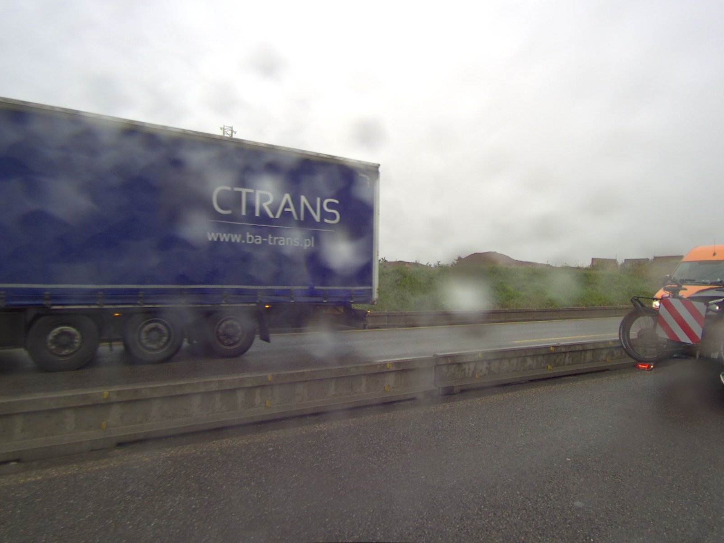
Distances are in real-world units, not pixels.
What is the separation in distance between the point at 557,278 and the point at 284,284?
1056 inches

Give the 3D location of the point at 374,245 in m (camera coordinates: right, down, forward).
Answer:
(0.29, -0.55, 10.03)

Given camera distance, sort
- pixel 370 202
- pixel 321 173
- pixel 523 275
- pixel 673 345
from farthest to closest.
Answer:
pixel 523 275 > pixel 370 202 > pixel 321 173 > pixel 673 345

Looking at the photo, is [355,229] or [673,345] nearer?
[673,345]

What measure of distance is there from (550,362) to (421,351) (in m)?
3.29

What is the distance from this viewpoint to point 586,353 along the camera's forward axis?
5.68 metres

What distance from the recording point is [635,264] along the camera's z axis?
5458 mm

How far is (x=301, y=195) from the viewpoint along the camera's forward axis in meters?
9.05

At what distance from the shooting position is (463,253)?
2066 inches

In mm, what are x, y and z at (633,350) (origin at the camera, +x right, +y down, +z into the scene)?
(3333, 924, 5456)

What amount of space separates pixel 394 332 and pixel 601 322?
504cm

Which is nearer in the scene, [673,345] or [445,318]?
[673,345]

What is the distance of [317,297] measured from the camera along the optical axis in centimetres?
923

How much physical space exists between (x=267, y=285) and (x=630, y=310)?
20.1 ft

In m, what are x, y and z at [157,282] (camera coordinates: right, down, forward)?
(-3.53, 0.18, 7.71)

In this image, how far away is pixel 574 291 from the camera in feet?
19.1

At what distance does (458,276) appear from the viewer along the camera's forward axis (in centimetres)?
2703

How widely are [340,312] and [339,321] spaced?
240 mm

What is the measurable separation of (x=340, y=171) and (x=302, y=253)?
74.4 inches

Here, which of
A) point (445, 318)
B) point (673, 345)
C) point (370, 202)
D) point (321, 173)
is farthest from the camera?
point (445, 318)

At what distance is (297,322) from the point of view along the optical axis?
9.11 metres

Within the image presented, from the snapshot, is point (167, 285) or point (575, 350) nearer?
point (575, 350)

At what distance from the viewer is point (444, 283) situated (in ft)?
83.6
